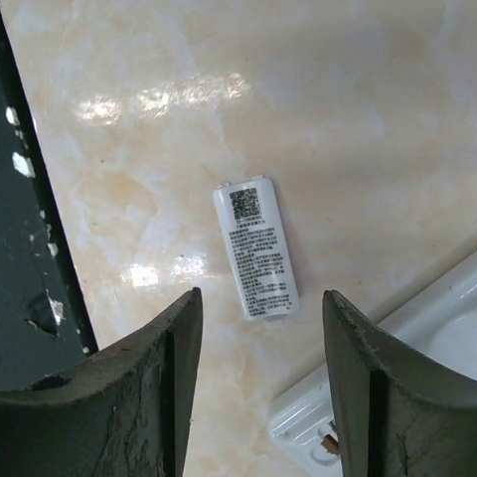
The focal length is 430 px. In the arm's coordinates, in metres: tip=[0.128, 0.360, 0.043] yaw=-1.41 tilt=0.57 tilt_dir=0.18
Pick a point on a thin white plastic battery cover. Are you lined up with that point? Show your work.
Thin white plastic battery cover: pixel (245, 201)
Going straight down, the gripper lands at: (264, 269)
Offset right in the image ≈ -0.008 m
Offset up in the image ≈ 0.029 m
Image right, in the arm's axes = (cos(yaw), sin(yaw)) = (cos(-1.41), sin(-1.41)) = (0.160, -0.987)
Image up, in the arm's axes = (-sin(yaw), cos(yaw)) = (0.987, 0.160)
Move = offset right × image right + offset up × image up = -0.008 × (0.160, -0.987) + 0.029 × (0.987, 0.160) = (0.027, 0.013) m
Goal = tip + move = (0.128, 0.360) + (0.027, 0.013) = (0.155, 0.373) m
Length of the move = √(0.027² + 0.013²) = 0.030 m
Lined up (within 0.02 m)? 0.030 ≥ 0.02, so no
